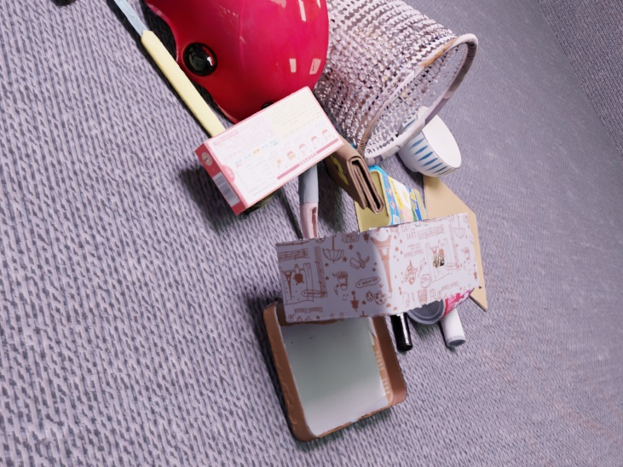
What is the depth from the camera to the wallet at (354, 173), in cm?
95.0
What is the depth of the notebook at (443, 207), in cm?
122.8
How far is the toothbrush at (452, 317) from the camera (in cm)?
108.8
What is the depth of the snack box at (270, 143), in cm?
80.6
